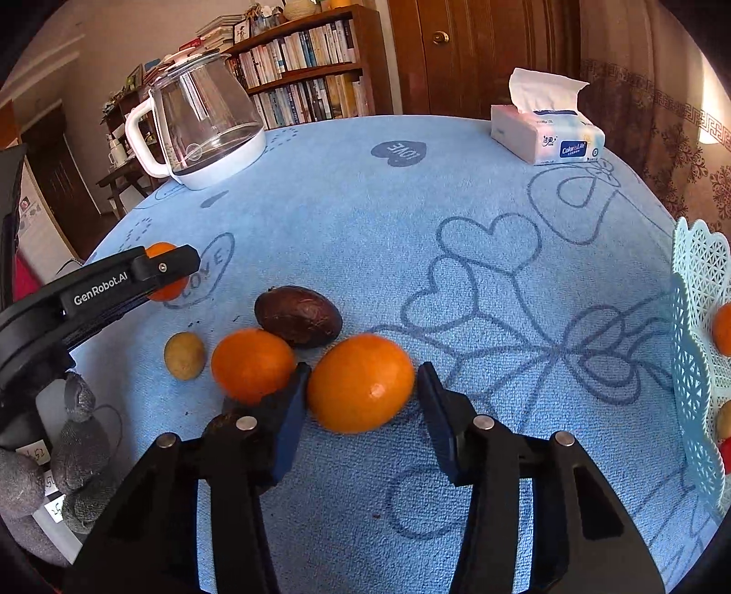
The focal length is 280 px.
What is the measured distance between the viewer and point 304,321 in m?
0.12

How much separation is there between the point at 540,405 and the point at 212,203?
1.112 feet

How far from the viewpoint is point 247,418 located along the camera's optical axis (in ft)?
0.25

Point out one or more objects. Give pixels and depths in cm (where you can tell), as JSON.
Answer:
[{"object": "small yellow-brown fruit", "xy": [183, 356], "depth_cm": 13.2}, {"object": "pale blue lattice basket", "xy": [694, 320]}, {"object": "tissue box", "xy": [547, 125], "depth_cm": 20.1}, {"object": "glass kettle", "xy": [200, 124]}, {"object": "large orange", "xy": [360, 383], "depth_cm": 9.8}, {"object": "dark brown fruit", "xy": [298, 315], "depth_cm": 12.0}]

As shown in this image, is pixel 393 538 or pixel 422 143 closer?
pixel 393 538

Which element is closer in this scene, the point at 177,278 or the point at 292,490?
the point at 292,490

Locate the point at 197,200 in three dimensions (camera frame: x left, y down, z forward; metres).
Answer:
(0.205, -0.123, 0.290)

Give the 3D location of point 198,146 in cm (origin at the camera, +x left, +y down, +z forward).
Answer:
(21.3, -19.9, 28.0)

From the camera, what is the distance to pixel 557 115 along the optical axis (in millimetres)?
207

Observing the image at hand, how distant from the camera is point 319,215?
0.22m

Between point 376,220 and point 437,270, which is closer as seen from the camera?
point 437,270

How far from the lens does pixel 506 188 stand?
207 millimetres

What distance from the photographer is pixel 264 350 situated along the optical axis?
0.378 ft

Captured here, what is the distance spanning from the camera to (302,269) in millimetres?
182

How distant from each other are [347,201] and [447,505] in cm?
21.8

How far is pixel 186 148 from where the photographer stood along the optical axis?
0.929 ft

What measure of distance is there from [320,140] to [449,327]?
0.32 meters

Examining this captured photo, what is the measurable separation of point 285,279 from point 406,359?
4.10 inches
